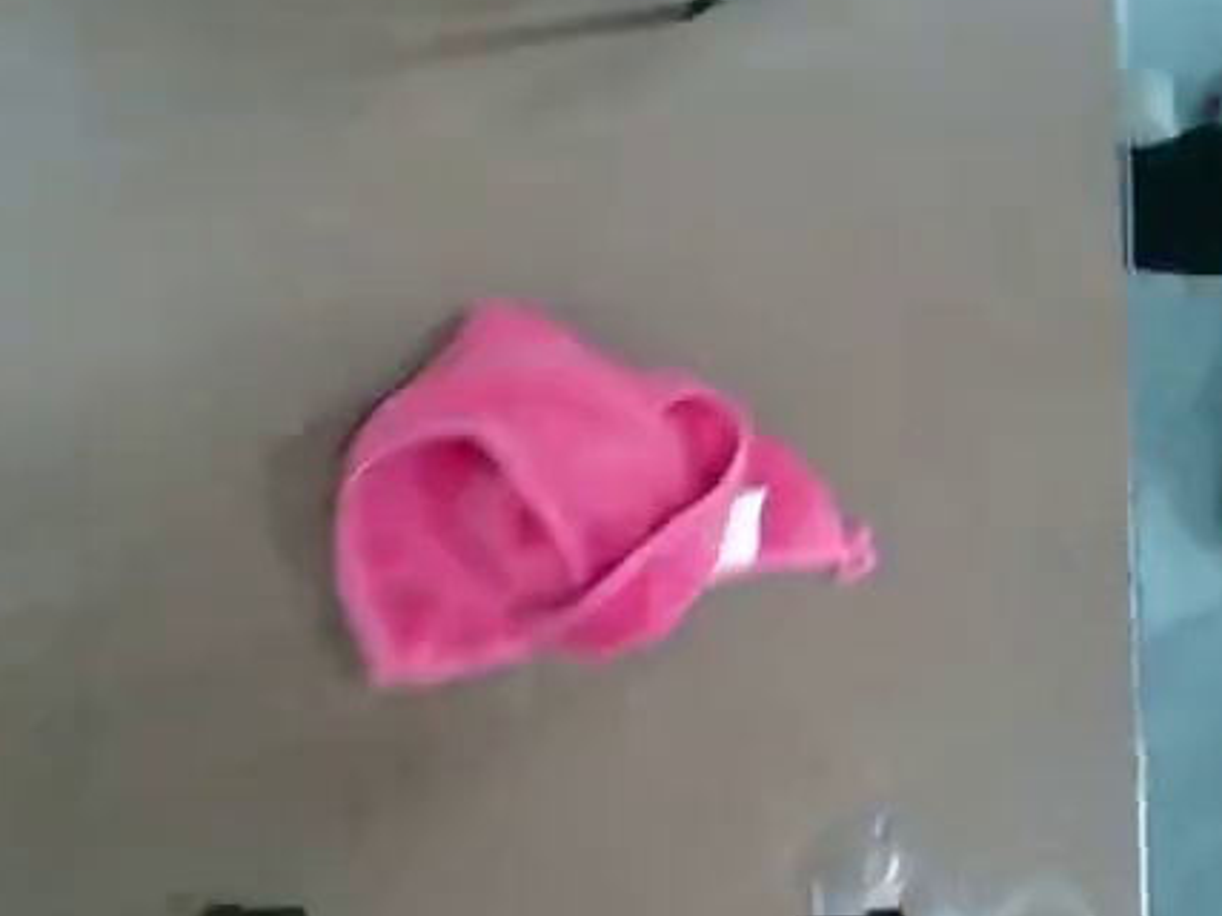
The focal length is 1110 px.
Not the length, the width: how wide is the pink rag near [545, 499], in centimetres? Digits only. 13.6
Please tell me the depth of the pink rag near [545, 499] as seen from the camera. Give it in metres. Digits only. 0.330
